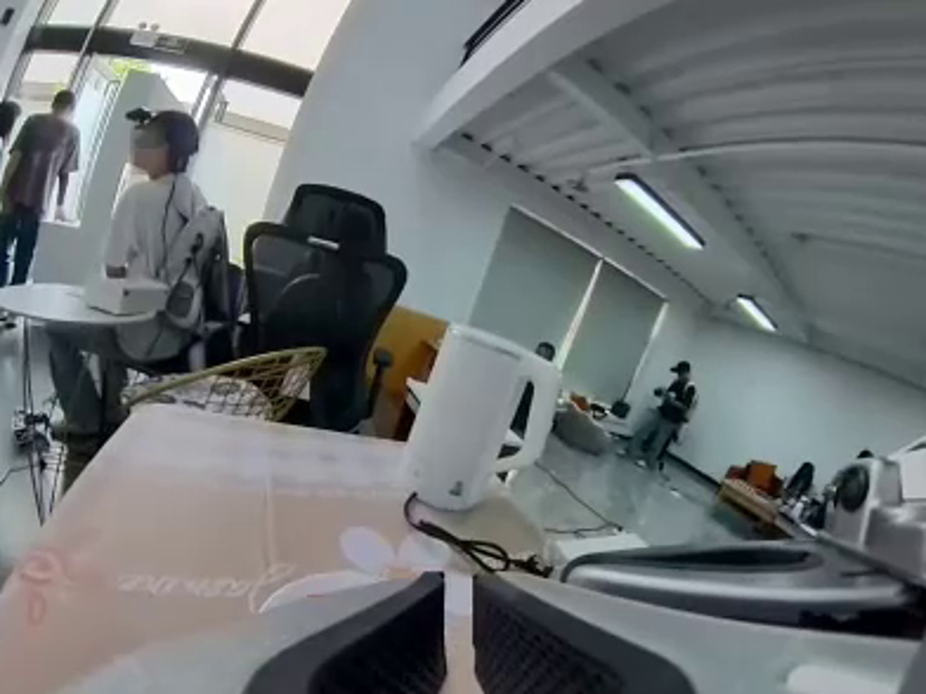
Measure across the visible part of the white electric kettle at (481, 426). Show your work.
Real size ≈ 18.6 cm
Endpoints: (419, 406), (545, 448)
Apparent size = √((545 − 419)² + (448 − 406)²) = 133 px
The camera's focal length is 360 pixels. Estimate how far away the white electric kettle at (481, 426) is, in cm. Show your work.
Depth = focal length × real size / apparent size = 360 × 18.6 / 133 = 50.3 cm
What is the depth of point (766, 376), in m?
4.447
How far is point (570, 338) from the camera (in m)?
4.798
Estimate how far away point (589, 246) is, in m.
4.384
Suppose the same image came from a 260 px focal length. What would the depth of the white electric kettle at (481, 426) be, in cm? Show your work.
Depth = focal length × real size / apparent size = 260 × 18.6 / 133 = 36.4 cm
